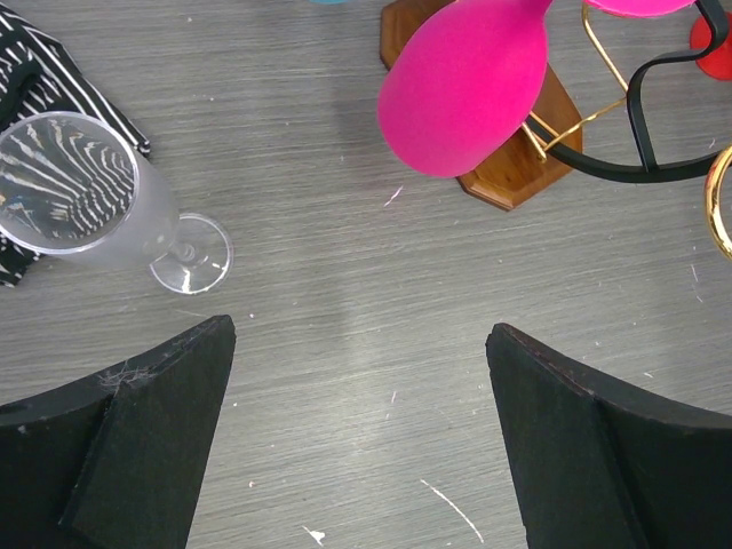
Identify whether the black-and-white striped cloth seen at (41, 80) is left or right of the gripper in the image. left
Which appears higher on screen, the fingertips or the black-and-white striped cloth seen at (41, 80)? the black-and-white striped cloth seen at (41, 80)
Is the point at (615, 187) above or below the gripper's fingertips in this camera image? above
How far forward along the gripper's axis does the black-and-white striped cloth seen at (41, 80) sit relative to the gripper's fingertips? 25 centimetres
